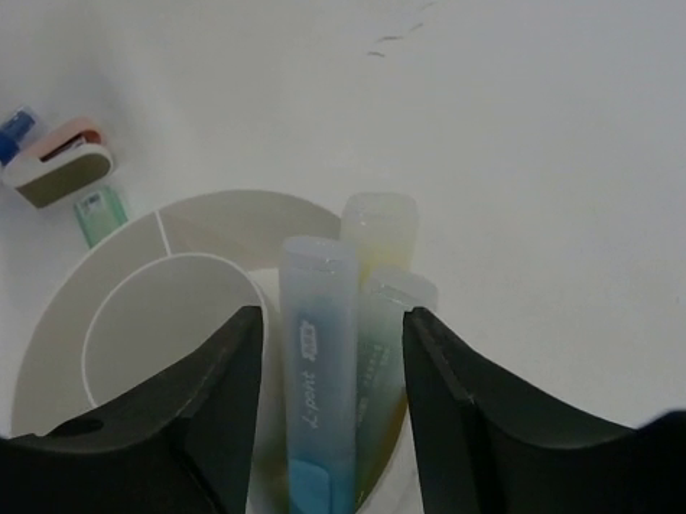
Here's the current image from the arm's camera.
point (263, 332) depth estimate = 16.3 centimeters
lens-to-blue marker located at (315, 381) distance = 16.9 centimeters
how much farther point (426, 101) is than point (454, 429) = 26.8 centimeters
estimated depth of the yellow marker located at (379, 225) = 16.8 centimeters
